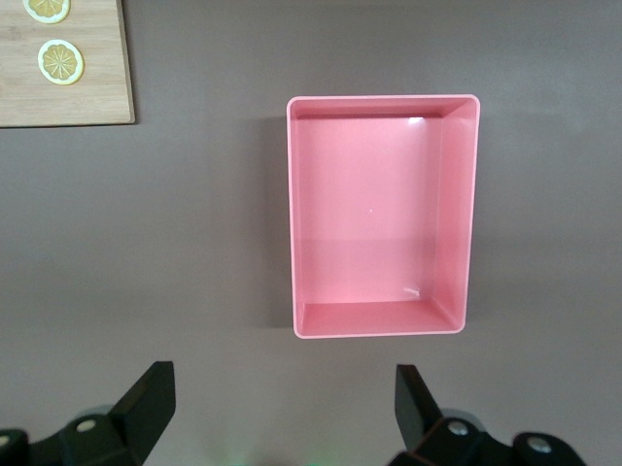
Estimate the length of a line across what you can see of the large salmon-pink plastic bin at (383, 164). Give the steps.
Physical size: about 32.4 cm
Edges: (383, 97), (386, 335)
Apparent size = sqrt((386 - 383)^2 + (335 - 97)^2) = 238 px
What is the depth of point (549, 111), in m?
0.565
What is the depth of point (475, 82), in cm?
55.4
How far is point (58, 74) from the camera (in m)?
0.526
